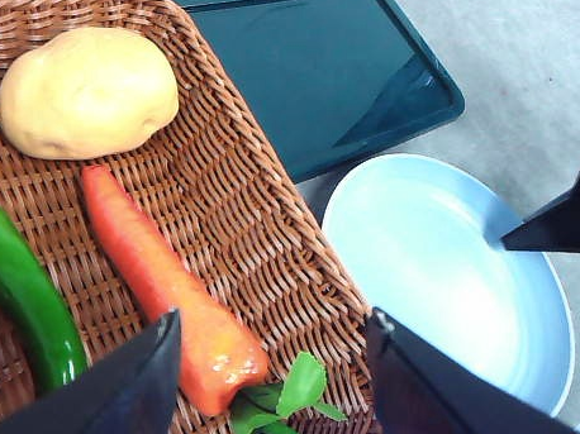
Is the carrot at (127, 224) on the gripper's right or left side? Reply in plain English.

The carrot at (127, 224) lies to the gripper's left.

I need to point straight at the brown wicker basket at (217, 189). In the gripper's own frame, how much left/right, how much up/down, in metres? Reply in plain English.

In the end effector's frame, pointing the fingers straight at the brown wicker basket at (217, 189) calls for a shift of 0.03 metres left and 0.03 metres down.

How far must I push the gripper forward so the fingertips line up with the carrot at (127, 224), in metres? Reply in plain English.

The forward offset of the carrot at (127, 224) from the gripper's fingertips along the gripper's axis is 0.16 metres.

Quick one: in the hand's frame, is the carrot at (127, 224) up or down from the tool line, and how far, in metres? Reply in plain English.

The up/down move of the end effector in its own frame that lines it up with the carrot at (127, 224) is 0.04 metres down.

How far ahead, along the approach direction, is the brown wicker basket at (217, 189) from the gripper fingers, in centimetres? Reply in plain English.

Along the tool axis, the brown wicker basket at (217, 189) sits beyond the tool tip by 21 centimetres.

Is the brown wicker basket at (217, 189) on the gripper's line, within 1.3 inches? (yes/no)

No

